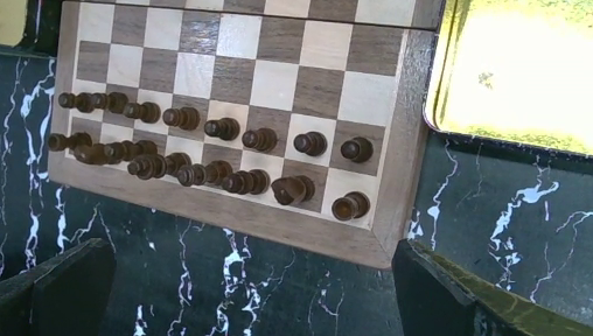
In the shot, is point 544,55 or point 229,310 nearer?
point 544,55

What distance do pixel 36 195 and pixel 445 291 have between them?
0.43m

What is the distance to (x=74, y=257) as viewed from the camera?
121 mm

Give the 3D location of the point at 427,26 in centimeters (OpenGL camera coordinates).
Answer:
(7.4, 8.1, -29.5)

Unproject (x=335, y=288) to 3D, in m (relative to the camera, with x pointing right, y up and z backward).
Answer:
(0.026, -0.083, -0.345)

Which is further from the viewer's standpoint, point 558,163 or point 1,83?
point 1,83

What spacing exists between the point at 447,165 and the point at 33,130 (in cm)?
35.3

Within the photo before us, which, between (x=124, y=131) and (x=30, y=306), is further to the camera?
(x=124, y=131)

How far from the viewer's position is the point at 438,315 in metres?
0.11

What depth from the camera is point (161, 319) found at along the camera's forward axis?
1.307ft

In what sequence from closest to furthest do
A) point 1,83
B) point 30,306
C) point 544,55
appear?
point 30,306, point 544,55, point 1,83

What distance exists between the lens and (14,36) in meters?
0.44

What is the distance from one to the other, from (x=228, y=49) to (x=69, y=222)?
0.22 metres

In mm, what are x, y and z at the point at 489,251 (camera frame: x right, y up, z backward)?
(117, -51, -310)

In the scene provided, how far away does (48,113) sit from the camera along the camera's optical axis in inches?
17.18

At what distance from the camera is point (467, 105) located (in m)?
0.31

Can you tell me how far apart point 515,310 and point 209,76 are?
288mm

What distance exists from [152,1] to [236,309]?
233 mm

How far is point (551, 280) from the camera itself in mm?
298

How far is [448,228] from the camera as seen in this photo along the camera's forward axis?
318 mm

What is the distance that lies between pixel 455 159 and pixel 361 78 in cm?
7.6

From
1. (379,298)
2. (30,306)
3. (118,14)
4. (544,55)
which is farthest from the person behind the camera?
(118,14)

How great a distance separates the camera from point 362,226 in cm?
31.2
